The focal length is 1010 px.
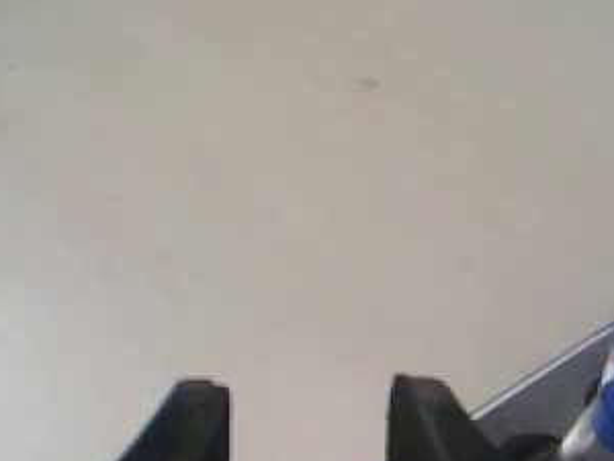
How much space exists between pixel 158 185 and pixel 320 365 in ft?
0.31

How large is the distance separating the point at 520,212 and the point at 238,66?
12.9 centimetres

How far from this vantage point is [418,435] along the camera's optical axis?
102 millimetres

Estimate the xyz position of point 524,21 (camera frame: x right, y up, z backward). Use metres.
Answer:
(0.096, 0.092, -0.440)

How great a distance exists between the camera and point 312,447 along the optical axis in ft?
0.93

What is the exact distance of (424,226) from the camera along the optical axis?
0.35 meters

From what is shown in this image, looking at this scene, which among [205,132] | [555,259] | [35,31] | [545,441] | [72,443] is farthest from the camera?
[35,31]

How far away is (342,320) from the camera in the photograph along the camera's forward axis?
31.5 cm

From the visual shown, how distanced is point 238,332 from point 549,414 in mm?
133

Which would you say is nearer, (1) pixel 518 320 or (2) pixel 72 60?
(1) pixel 518 320

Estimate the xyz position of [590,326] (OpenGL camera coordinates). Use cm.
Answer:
(8.9, -3.0, -31.9)

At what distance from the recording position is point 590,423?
0.574ft

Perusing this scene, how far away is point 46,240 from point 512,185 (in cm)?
16.4

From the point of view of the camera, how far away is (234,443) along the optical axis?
282 millimetres

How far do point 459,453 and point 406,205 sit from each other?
0.846ft

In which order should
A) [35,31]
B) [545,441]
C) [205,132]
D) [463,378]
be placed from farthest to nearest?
[35,31] → [205,132] → [463,378] → [545,441]

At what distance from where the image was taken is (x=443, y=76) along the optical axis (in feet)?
1.34

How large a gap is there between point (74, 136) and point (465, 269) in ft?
0.49

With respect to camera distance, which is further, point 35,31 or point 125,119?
point 35,31

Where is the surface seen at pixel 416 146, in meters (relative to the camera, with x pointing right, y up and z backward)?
(0.041, 0.031, -0.376)

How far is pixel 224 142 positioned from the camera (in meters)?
0.37

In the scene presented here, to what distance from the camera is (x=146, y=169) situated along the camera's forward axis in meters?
0.36
